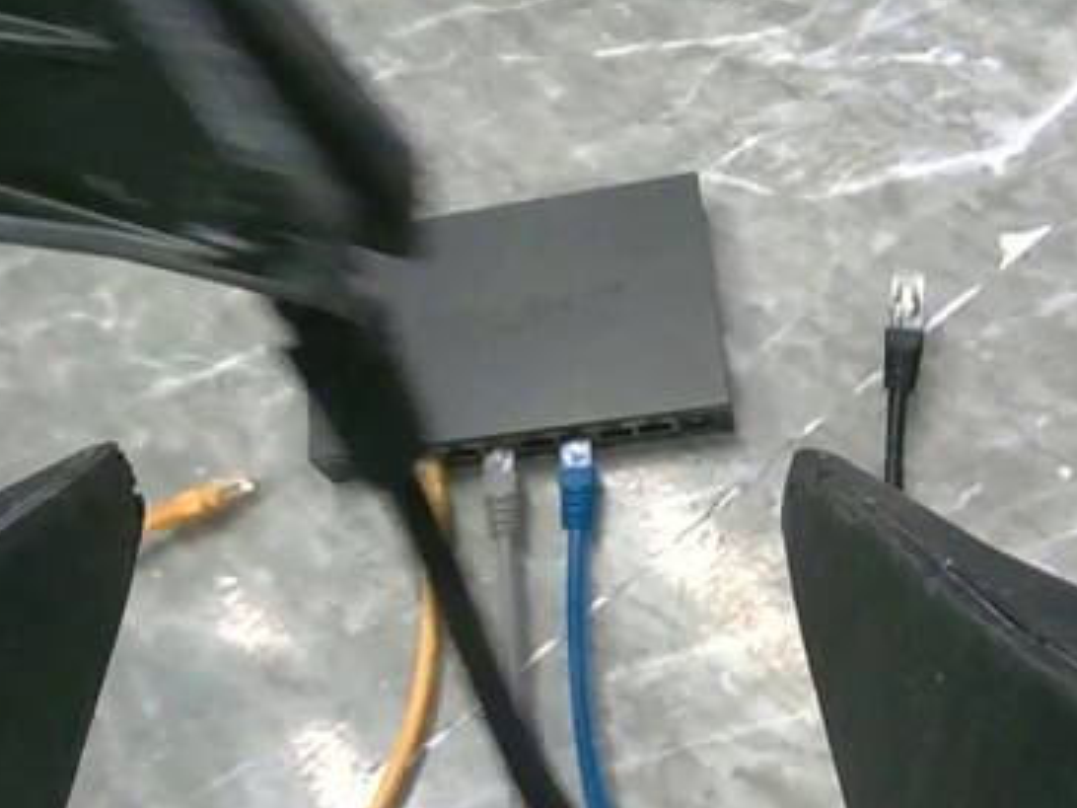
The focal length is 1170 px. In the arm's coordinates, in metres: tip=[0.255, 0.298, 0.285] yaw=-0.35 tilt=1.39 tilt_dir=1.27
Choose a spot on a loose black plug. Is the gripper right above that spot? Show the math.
Loose black plug: pixel (903, 309)
Spot straight below the gripper: (453, 478)
Offset right in the picture ≈ 0.088 m
Offset up in the picture ≈ 0.157 m
Picture right, in the arm's axes = (cos(yaw), sin(yaw)) = (cos(-0.35), sin(-0.35)) = (0.939, -0.343)
Picture up, in the arm's axes = (-sin(yaw), cos(yaw)) = (0.343, 0.939)
Move = offset right × picture right + offset up × picture up = 0.088 × (0.939, -0.343) + 0.157 × (0.343, 0.939) = (0.136, 0.117) m
Goal = tip + move = (0.255, 0.298) + (0.136, 0.117) = (0.391, 0.415) m
Length of the move = √(0.136² + 0.117²) = 0.179 m
Lined up (within 0.02 m)? 0.179 ≥ 0.02, so no
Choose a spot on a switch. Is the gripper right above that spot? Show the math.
Switch: pixel (548, 318)
Spot straight below the gripper: (453, 478)
Offset right in the picture ≈ -0.041 m (measured in the arm's xy plane; from this camera angle, the point appears right of the landing spot)
Offset up in the picture ≈ 0.164 m
Picture right, in the arm's axes = (cos(yaw), sin(yaw)) = (cos(-0.35), sin(-0.35)) = (0.939, -0.343)
Picture up, in the arm's axes = (-sin(yaw), cos(yaw)) = (0.343, 0.939)
Move = offset right × picture right + offset up × picture up = -0.041 × (0.939, -0.343) + 0.164 × (0.343, 0.939) = (0.018, 0.168) m
Goal = tip + move = (0.255, 0.298) + (0.018, 0.168) = (0.273, 0.466) m
Length of the move = √(0.018² + 0.168²) = 0.169 m
Lined up (within 0.02 m)? 0.169 ≥ 0.02, so no
